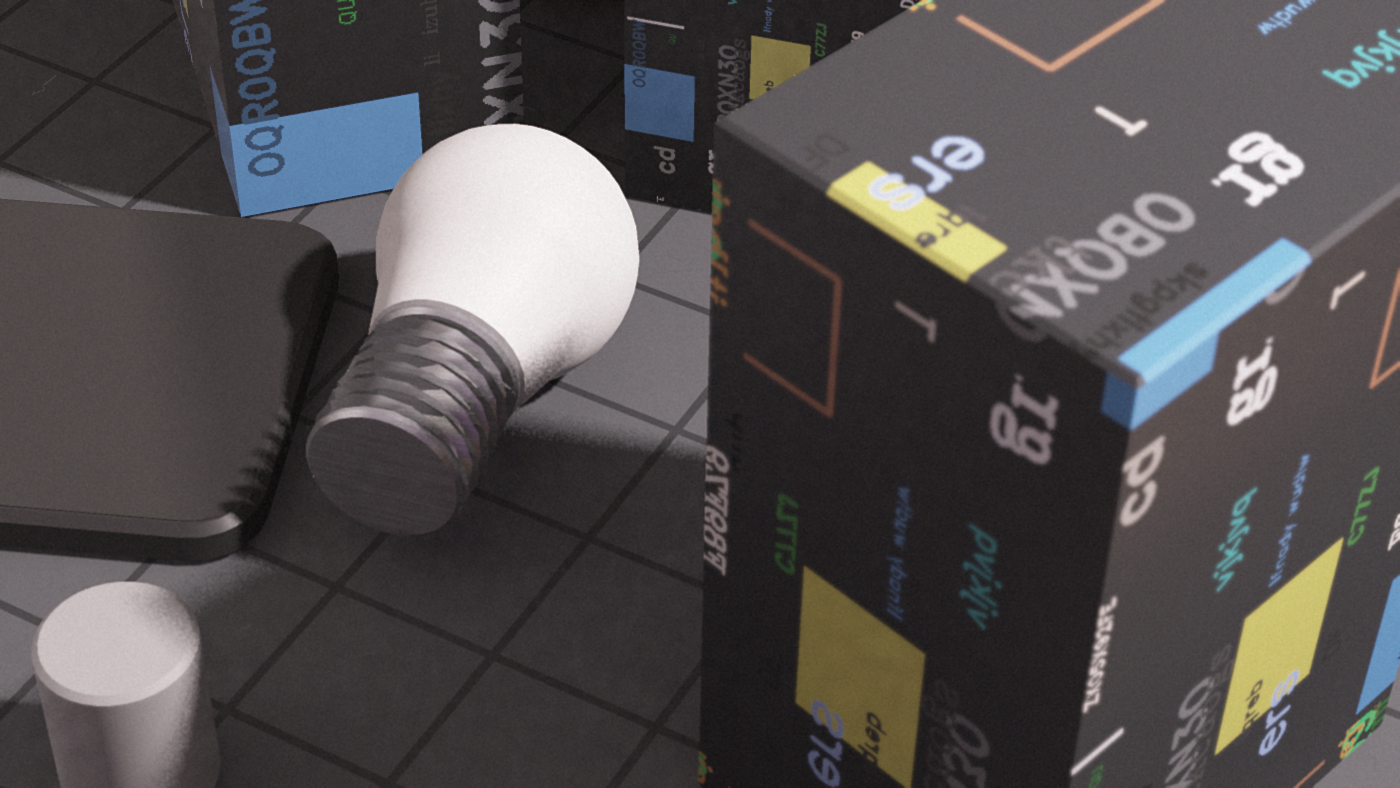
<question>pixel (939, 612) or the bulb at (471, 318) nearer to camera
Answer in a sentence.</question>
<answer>In the depth comparison of pixel (939, 612) and the bulb at (471, 318), the closer one is pixel (939, 612).</answer>
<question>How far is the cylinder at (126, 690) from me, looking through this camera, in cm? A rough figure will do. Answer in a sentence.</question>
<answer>The cylinder at (126, 690) appears at a camera distance of 36 cm.</answer>
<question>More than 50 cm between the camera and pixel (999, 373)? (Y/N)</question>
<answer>N</answer>
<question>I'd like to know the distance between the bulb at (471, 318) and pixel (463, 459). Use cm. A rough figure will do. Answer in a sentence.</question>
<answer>The Euclidean distance from the bulb at (471, 318) to pixel (463, 459) measures 2 cm.</answer>
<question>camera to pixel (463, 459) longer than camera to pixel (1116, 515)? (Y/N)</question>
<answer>Y</answer>
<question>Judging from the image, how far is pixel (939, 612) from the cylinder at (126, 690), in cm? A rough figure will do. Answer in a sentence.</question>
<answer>distance from pixel (939, 612) to the cylinder at (126, 690) is roughly 11 cm</answer>
